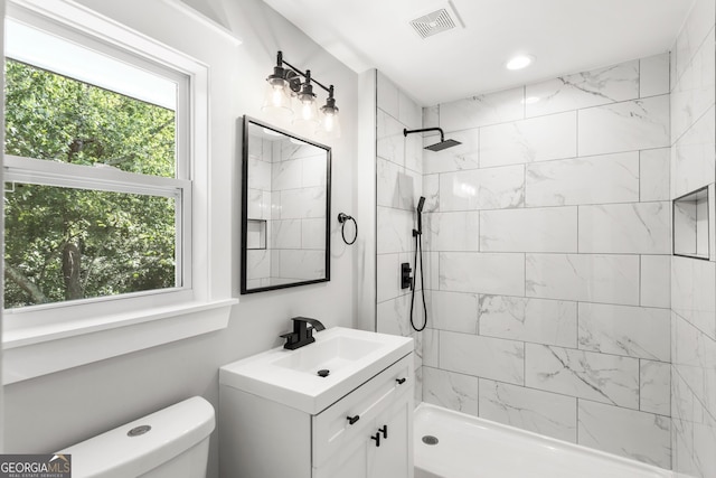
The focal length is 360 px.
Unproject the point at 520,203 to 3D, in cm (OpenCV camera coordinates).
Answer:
(111, -24, 245)

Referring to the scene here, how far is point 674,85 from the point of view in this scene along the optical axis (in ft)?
6.42

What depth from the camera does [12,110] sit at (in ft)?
3.42

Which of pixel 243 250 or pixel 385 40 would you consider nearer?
pixel 243 250

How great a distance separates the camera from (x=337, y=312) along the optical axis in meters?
2.11

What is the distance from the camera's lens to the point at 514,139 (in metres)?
2.47

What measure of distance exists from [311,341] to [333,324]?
0.34m

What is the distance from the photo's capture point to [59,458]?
0.96 m

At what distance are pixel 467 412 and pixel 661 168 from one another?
6.56ft

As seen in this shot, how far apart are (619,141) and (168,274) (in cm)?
253

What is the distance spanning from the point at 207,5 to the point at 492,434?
291cm

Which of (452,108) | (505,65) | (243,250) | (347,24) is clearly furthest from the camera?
(452,108)

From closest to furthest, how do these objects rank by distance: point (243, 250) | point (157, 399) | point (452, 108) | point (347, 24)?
point (157, 399)
point (243, 250)
point (347, 24)
point (452, 108)

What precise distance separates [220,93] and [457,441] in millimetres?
2492

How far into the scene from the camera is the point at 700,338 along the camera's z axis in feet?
4.97

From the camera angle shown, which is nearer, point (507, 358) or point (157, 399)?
point (157, 399)

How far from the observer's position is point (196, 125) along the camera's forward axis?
1422 mm

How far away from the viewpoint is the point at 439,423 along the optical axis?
104 inches

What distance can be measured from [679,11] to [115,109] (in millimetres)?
2484

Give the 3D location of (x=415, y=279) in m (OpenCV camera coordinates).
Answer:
(0.44, 0.30, 2.73)

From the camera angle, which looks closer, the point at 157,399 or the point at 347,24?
the point at 157,399

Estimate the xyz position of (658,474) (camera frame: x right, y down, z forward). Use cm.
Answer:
(170, 133, 204)

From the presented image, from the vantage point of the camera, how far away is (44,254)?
3.57ft
